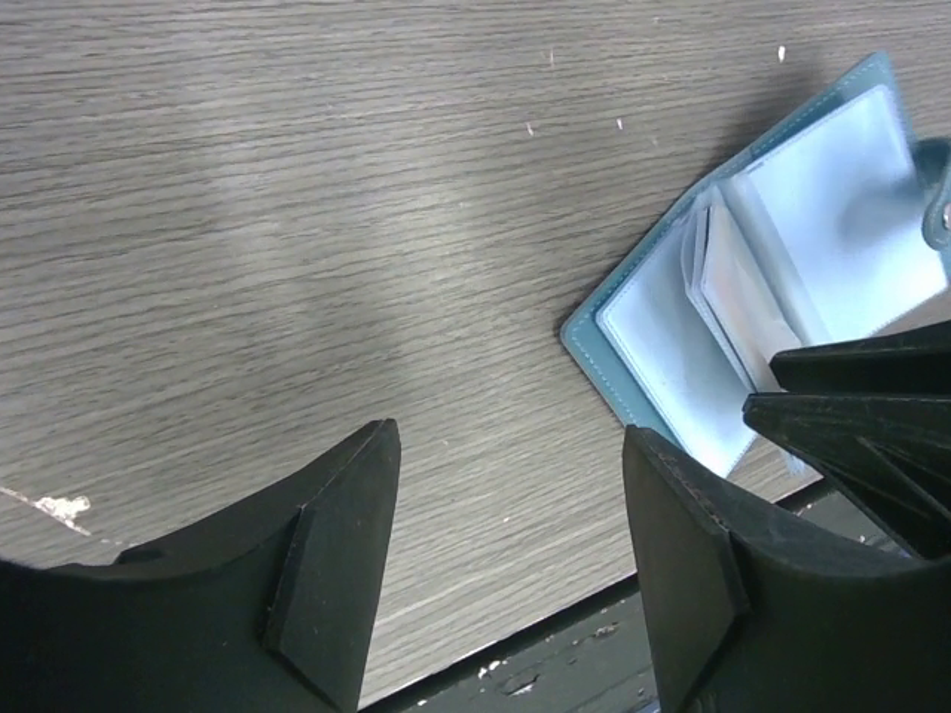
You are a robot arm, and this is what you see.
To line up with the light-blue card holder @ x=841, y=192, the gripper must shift right.
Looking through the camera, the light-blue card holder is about 23.4 cm away.
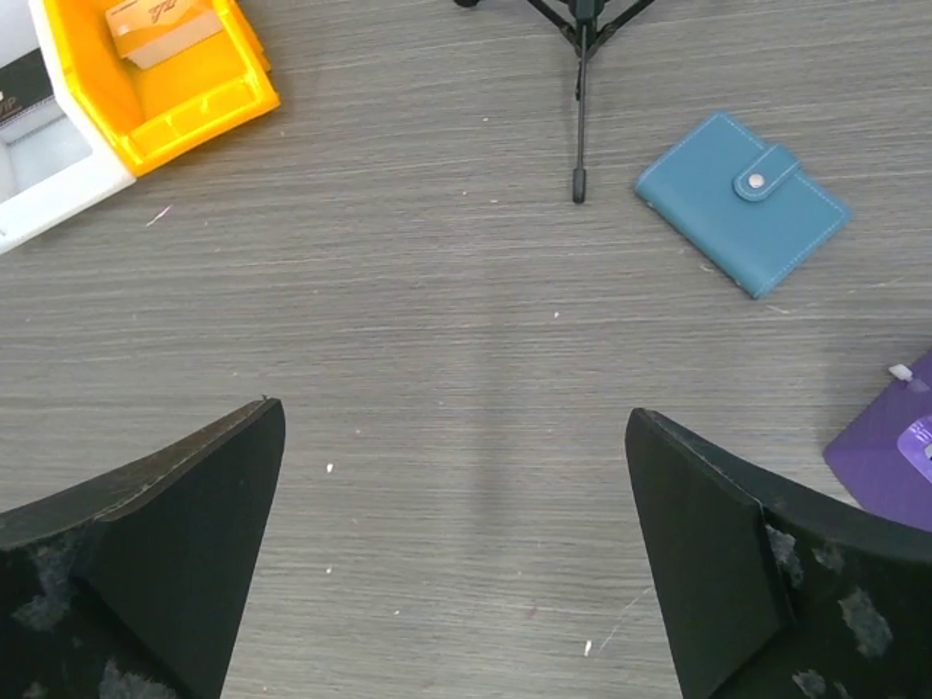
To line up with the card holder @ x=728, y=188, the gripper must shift right.
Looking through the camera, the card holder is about 37.9 cm away.
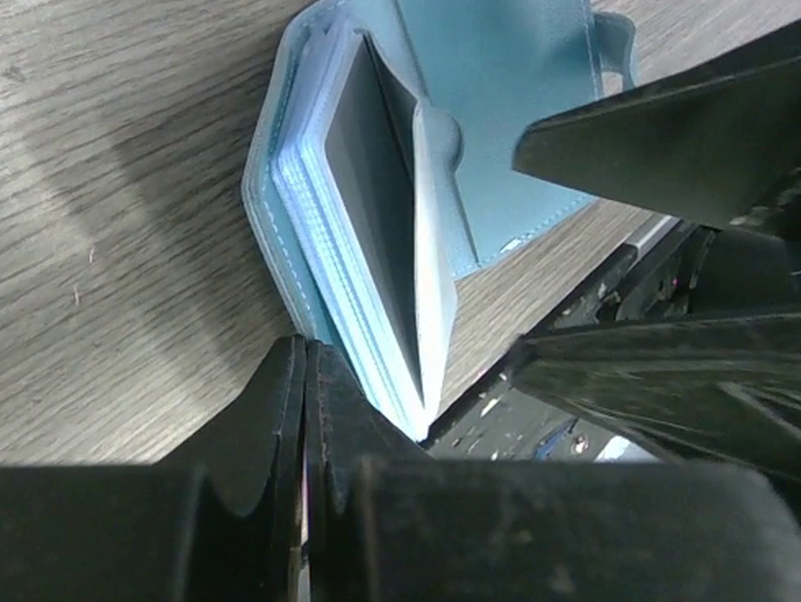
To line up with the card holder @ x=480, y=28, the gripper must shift right.
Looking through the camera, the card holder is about 19.3 cm away.
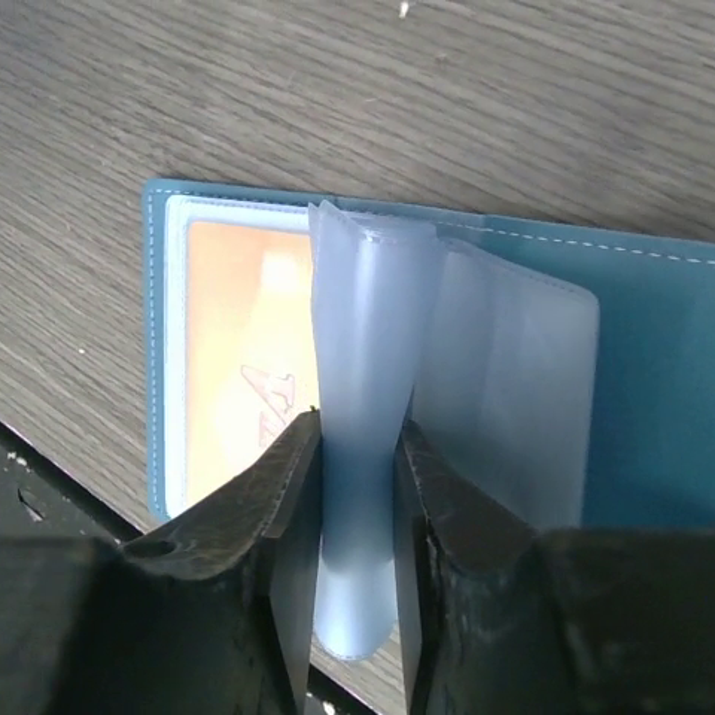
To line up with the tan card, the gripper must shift left.
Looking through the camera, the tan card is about 16.1 cm away.
